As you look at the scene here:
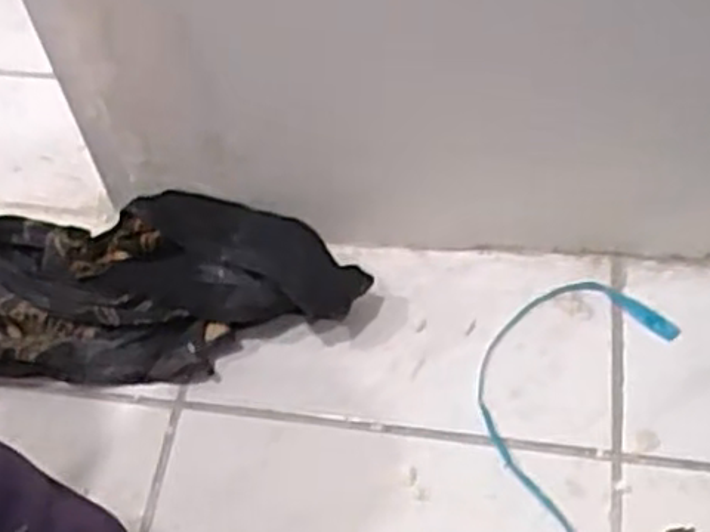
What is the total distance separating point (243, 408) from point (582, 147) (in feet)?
0.98

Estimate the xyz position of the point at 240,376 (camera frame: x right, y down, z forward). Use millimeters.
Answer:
(-82, 79, 697)

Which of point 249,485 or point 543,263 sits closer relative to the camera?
point 249,485

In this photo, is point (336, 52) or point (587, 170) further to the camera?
point (587, 170)

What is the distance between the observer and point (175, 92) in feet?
2.08

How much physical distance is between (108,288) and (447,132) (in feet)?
0.87

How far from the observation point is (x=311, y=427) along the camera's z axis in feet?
2.21

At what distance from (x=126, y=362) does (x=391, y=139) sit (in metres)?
0.24

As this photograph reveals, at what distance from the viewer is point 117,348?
68.4 cm

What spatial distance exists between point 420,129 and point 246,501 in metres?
0.28

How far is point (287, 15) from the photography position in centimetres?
57.1

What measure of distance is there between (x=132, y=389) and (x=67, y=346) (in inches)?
2.18

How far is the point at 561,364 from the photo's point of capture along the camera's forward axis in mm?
683

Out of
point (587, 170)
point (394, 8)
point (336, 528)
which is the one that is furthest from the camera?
point (587, 170)

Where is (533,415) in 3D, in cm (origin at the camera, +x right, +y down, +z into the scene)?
(12.1, 10.2, 66.6)

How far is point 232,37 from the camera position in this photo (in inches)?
23.29

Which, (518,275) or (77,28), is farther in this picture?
(518,275)

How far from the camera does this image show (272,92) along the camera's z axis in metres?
0.63

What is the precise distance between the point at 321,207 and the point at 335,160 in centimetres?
5.0

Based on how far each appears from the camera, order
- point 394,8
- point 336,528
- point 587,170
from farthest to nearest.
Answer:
point 587,170 → point 336,528 → point 394,8

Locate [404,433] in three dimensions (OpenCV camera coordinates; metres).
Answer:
(0.034, 0.115, 0.665)

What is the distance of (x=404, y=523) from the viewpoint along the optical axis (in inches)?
24.88

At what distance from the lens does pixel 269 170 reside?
2.280 feet
